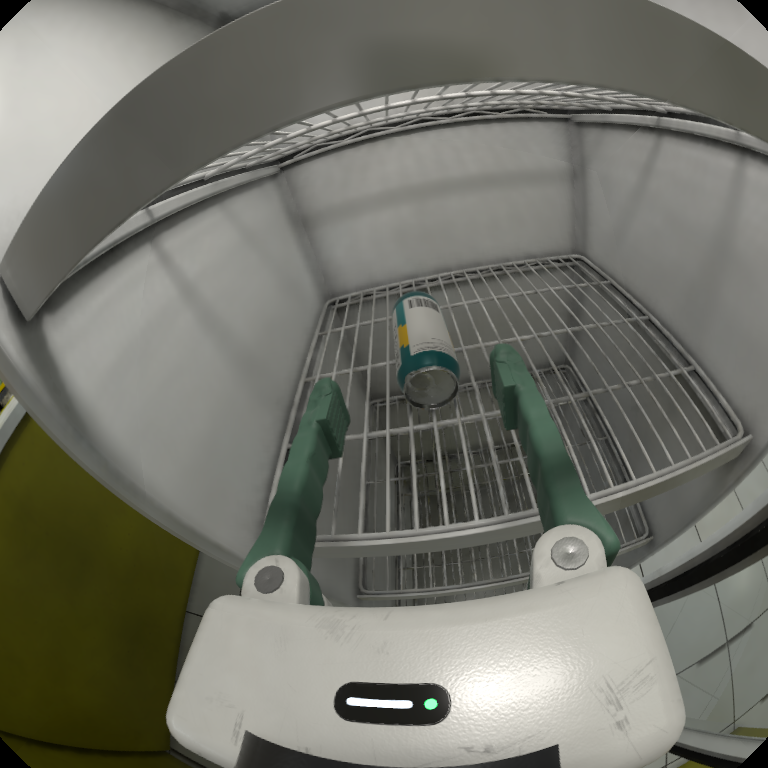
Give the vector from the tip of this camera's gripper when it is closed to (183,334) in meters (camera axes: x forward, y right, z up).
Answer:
(0.003, -0.152, 0.035)

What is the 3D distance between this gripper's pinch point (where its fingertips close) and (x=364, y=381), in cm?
44.4

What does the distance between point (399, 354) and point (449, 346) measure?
0.138 feet

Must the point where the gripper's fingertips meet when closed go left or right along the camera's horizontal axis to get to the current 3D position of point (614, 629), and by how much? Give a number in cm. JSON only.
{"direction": "right", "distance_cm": 2.0}

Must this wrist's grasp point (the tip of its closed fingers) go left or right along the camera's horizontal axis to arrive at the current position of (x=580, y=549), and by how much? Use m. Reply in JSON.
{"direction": "right", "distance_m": 0.027}

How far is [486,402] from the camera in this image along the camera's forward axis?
0.655 meters

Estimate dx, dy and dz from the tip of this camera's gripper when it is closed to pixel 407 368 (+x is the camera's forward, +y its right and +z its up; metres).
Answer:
(0.065, 0.000, 0.014)

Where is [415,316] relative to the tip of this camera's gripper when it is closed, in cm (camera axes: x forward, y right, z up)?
(10.3, 1.0, 6.3)

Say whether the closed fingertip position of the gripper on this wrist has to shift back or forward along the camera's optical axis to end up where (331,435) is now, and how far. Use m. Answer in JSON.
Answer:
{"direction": "back", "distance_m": 0.026}

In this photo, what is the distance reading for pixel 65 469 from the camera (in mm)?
610

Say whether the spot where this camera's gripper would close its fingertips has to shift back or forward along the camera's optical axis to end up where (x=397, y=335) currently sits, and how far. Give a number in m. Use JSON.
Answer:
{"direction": "forward", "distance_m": 0.105}

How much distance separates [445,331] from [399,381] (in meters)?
0.064

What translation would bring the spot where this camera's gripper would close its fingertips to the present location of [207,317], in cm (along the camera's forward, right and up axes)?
(3.0, -15.0, 5.2)

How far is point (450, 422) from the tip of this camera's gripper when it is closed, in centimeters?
9.3

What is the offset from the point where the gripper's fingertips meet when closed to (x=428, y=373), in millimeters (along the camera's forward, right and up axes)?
(58, 15, 10)

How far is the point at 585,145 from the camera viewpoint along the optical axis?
280 mm

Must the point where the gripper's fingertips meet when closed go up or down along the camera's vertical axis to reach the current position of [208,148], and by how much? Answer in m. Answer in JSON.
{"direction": "up", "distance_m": 0.052}

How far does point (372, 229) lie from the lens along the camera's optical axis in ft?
1.362

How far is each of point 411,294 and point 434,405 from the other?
0.401 feet

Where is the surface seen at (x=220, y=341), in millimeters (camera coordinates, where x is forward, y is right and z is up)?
(219, -126, 33)
